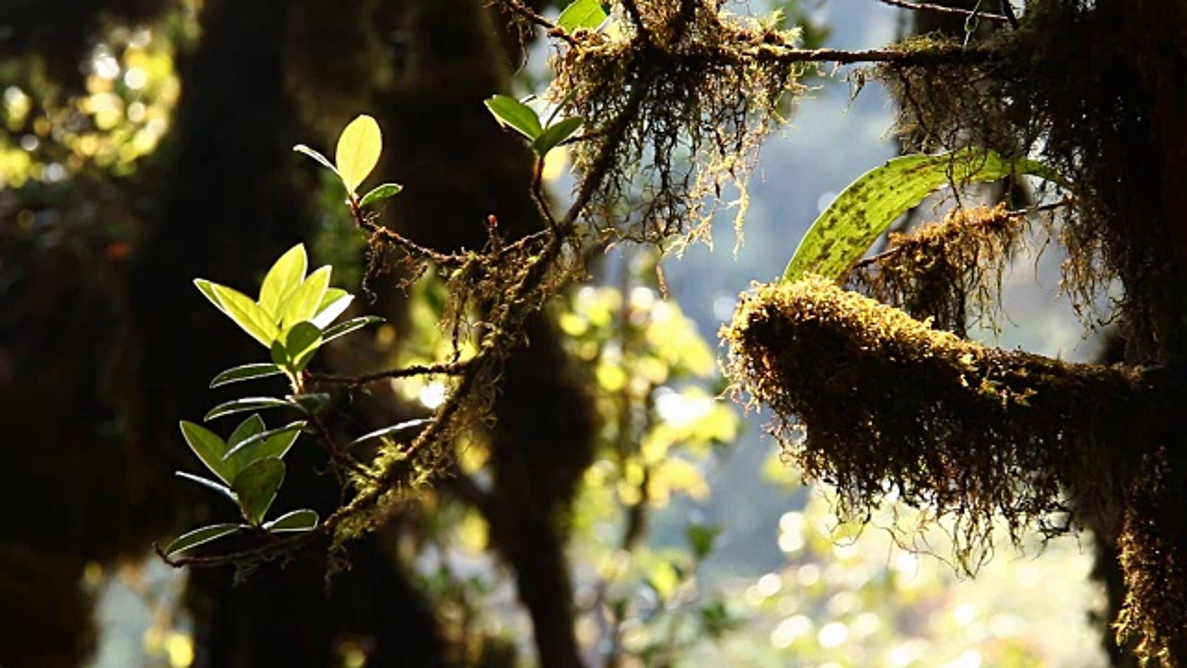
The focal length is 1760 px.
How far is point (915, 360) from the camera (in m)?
0.94
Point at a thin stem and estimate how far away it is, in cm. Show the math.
Pixel: (392, 373)
Edge pixels: (310, 379), (468, 362)
Size in the image = √((468 - 310)² + (379 - 362)²) = 159 px
Physical size ≈ 8.5 cm
Distance = focal length × physical size / size in the image = 1760 × 8.5 / 159 = 94.1 cm
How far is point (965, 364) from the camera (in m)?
0.94
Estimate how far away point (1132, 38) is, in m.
0.91
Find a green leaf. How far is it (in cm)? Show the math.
Pixel: (891, 205)
Edge pixels: (783, 275), (1032, 160)
Size in the image = √((1032 - 783)² + (275 - 160)²) = 274 px
Physical size ≈ 16.6 cm
Distance = focal length × physical size / size in the image = 1760 × 16.6 / 274 = 106.6 cm
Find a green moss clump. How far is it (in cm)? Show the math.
Pixel: (933, 416)
Edge pixels: (726, 338), (1130, 479)
Size in the image = √((1130 - 726)² + (479 - 338)²) = 428 px
Physical size ≈ 23.0 cm
Distance = focal length × physical size / size in the image = 1760 × 23.0 / 428 = 94.6 cm
